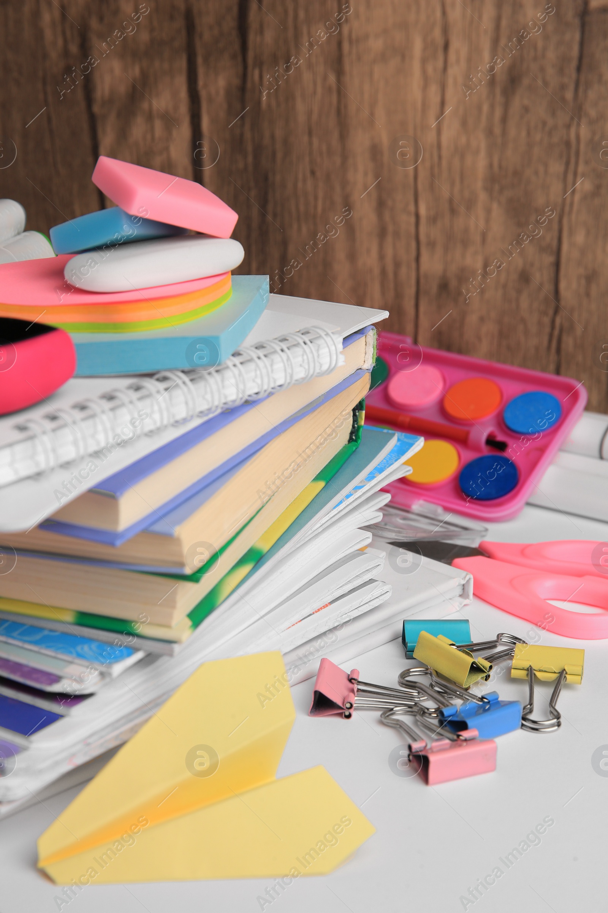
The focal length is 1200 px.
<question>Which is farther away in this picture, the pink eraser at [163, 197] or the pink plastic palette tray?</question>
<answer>pink plastic palette tray</answer>
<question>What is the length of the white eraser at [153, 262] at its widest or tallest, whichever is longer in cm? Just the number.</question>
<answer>5.3</answer>
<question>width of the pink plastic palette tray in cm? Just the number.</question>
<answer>8.0</answer>
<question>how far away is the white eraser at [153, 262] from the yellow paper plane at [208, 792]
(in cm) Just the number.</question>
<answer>14.9</answer>
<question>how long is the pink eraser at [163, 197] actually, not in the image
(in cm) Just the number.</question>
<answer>4.4</answer>
